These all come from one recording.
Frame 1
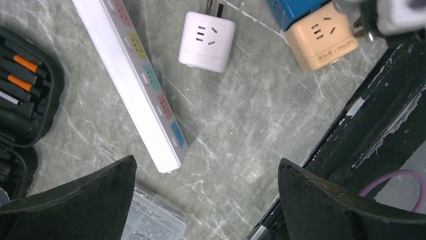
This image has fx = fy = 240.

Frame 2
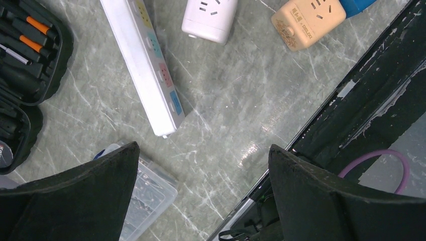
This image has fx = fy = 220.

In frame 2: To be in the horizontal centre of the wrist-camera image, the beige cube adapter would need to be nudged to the left.
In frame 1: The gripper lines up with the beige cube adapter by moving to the right.
